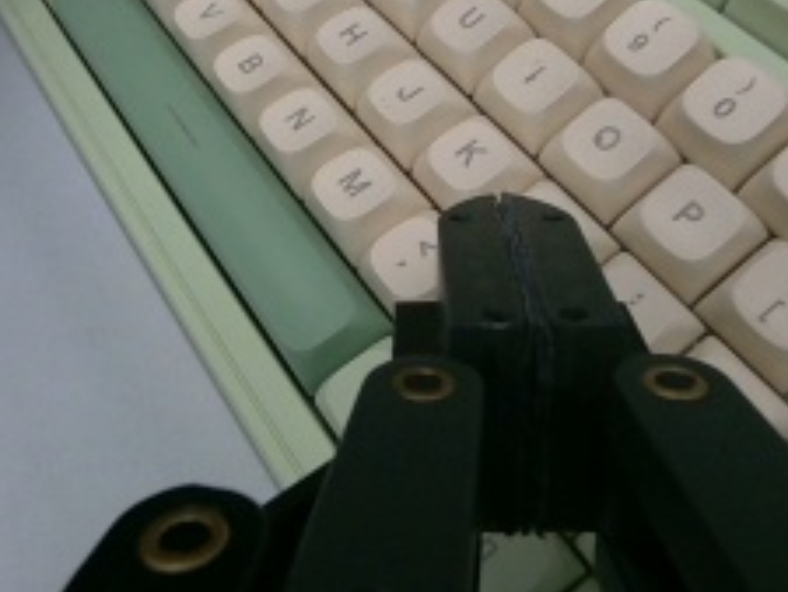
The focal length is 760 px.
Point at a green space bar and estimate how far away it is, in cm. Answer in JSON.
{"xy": [306, 299], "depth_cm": 12.8}
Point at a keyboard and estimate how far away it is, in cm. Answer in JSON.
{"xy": [376, 8], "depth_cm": 16.2}
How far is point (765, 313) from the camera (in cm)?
11.2
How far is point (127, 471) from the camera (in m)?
0.146
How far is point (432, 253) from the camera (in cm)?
12.6
